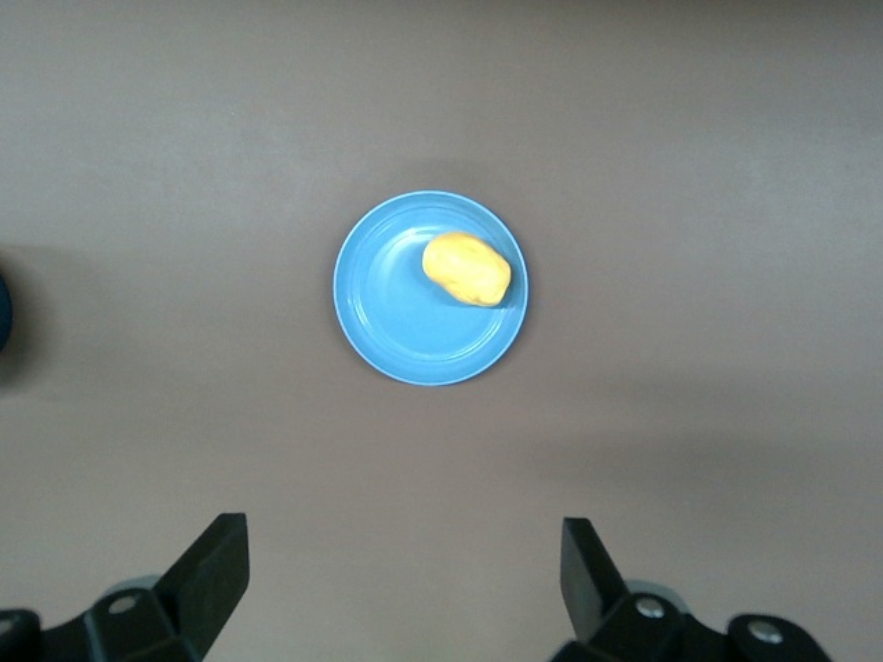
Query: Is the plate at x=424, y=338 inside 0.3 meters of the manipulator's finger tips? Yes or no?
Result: no
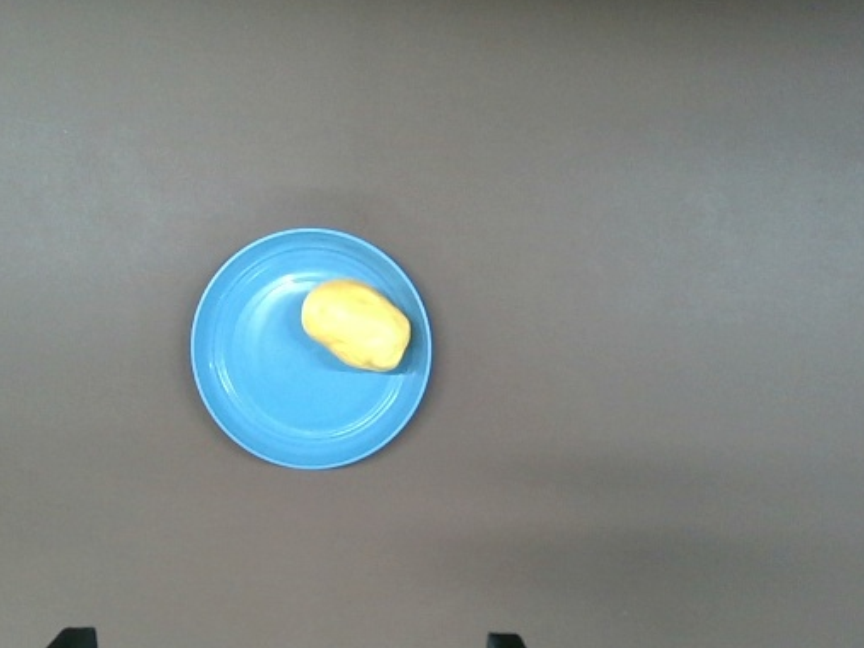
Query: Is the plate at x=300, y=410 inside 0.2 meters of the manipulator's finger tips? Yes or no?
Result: no
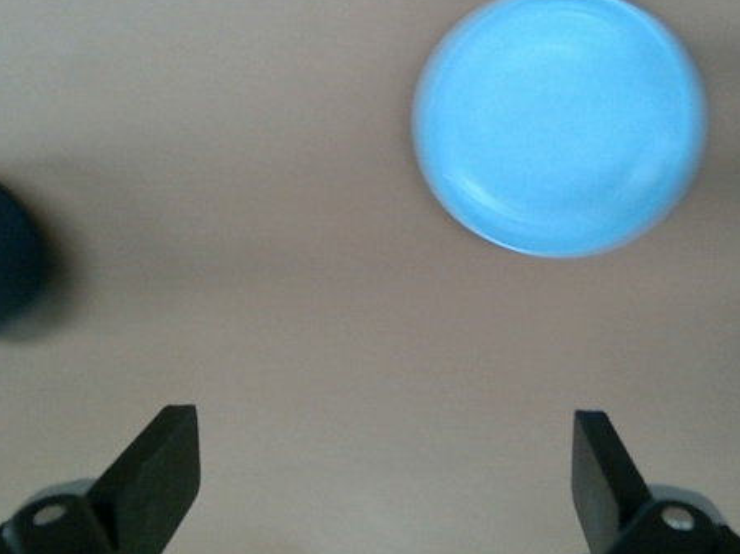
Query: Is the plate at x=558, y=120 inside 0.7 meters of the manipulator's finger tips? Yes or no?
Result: yes
